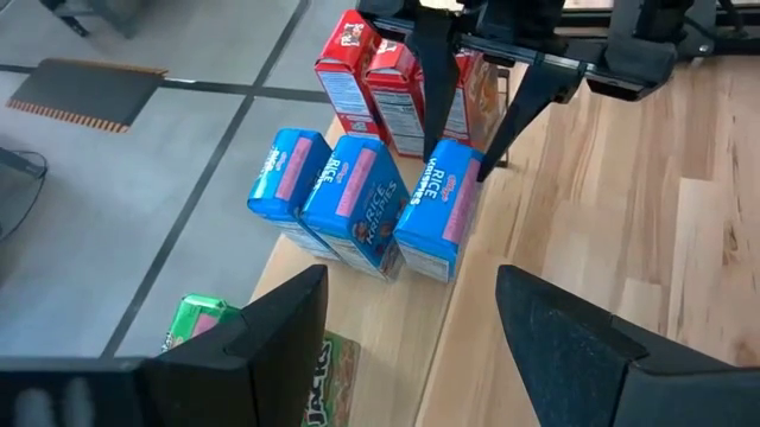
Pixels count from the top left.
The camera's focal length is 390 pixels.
Depth-wise, along the approach, the blue cereal box near 358,201 lies in front of the fingers by 161 millimeters.
The TCP reaches the red box near 354,40 after a tool-frame translation of 36 millimeters to the left, 86 millimeters up and 272 millimeters forward.
